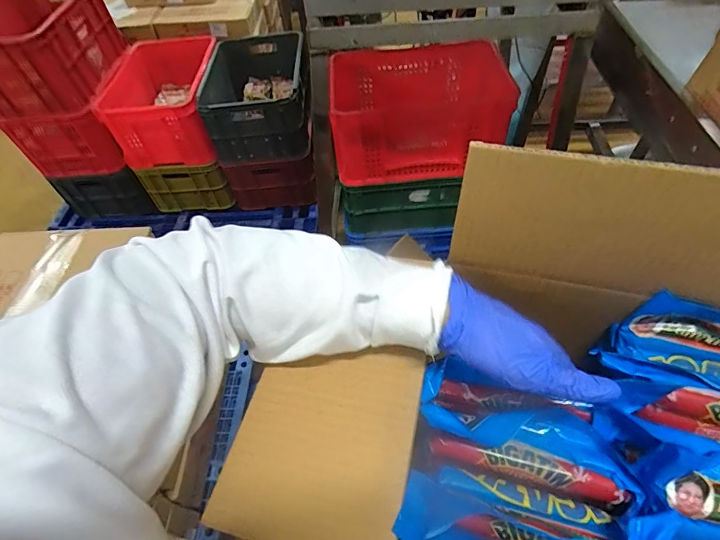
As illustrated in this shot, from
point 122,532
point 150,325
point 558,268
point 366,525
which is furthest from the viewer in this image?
point 558,268

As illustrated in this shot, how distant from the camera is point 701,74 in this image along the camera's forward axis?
2.416 ft

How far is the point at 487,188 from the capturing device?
11.79 inches

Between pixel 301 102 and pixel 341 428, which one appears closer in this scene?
pixel 341 428

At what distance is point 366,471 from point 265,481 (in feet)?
0.230

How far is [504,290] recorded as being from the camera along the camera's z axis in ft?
1.257

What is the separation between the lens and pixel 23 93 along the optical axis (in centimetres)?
132.3

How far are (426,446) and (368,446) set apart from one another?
7.0cm

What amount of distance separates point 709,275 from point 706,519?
0.554 feet

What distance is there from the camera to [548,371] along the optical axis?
26.2 centimetres

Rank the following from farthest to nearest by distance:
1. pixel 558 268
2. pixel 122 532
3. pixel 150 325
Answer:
pixel 558 268 > pixel 150 325 > pixel 122 532

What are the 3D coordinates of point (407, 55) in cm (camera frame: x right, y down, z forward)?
(15.5, -69.3, 130.7)

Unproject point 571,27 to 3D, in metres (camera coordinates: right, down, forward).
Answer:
(0.377, -0.432, 0.721)

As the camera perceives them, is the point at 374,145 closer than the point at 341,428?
No

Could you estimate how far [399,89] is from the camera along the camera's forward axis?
1.405 m

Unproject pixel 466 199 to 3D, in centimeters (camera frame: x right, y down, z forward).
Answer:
(8.2, -5.4, 31.1)

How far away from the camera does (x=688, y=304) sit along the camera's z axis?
33.2 cm

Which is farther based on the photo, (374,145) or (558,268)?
(374,145)

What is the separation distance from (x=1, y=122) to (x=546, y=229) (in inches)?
70.73

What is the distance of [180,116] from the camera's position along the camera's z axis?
4.522 feet

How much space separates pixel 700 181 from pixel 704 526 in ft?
0.737

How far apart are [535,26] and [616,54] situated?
0.341 m

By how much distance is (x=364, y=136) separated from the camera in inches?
43.79
